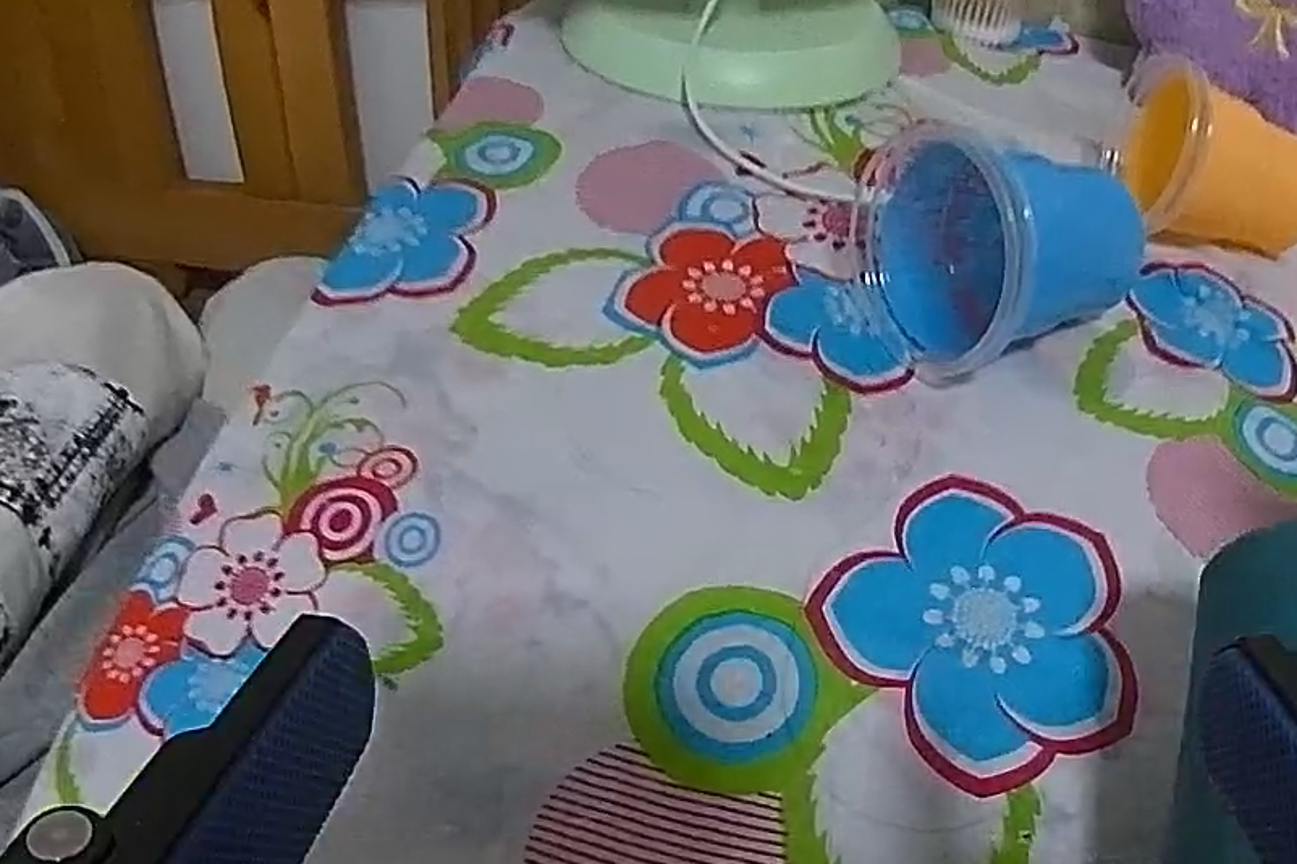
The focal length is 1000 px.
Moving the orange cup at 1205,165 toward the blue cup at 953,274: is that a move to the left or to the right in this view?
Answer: left
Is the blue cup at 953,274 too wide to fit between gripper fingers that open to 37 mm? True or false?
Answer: true
